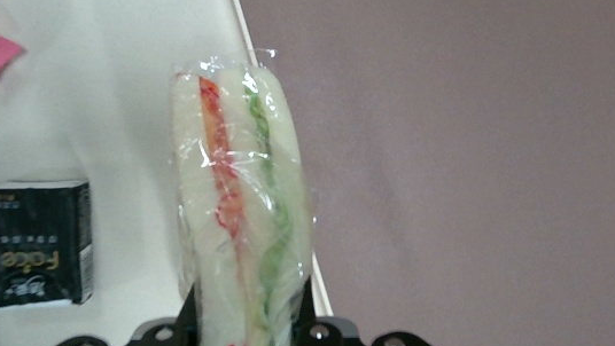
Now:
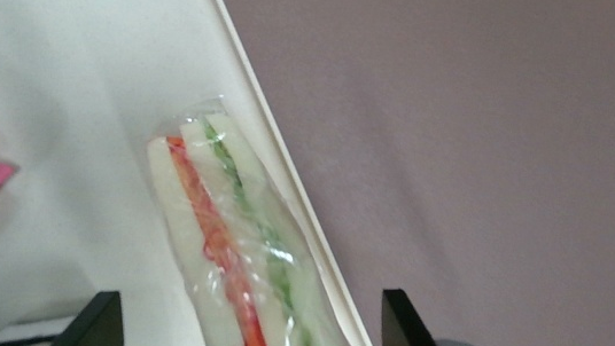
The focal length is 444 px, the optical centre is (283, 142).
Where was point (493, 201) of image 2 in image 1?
[430, 132]
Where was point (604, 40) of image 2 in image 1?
[547, 5]
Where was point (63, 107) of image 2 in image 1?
[69, 2]
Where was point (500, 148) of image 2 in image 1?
[443, 87]
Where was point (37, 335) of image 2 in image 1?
[30, 186]
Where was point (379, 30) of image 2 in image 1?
out of view
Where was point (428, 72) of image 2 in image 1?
[389, 13]
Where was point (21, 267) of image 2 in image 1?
[20, 135]
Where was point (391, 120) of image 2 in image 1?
[351, 51]
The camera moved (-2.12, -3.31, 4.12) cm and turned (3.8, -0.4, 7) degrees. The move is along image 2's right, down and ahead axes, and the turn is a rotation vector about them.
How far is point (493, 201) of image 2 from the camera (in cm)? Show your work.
Match in image 1: (430, 132)
Lens distortion: small
Without the rotation = (430, 132) rotated by (-3.8, 0.4, -7) degrees = (433, 143)
Disparity in x = 433 − 493 = -60 px
Pixels from centre = 433 − 283 = 150 px
Depth = (focal length × move right − pixels from centre × move ahead) ÷ disparity = (444 × (-2.12) − 150 × 4.12) ÷ (-60) = (-941.28 − 618) ÷ (-60) = -1559.28 ÷ (-60) = 26.0 cm
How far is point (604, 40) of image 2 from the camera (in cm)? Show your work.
Match in image 1: (547, 5)
Lens distortion: small
Without the rotation = (547, 5) rotated by (-3.8, 0.4, -7) degrees = (529, 6)
Disparity in x = 529 − 604 = -75 px
Pixels from centre = 529 − 283 = 246 px
Depth = (focal length × move right − pixels from centre × move ahead) ÷ disparity = (444 × (-2.12) − 246 × 4.12) ÷ (-75) = (-941.28 − 1013.52) ÷ (-75) = -1954.8 ÷ (-75) = 26.1 cm
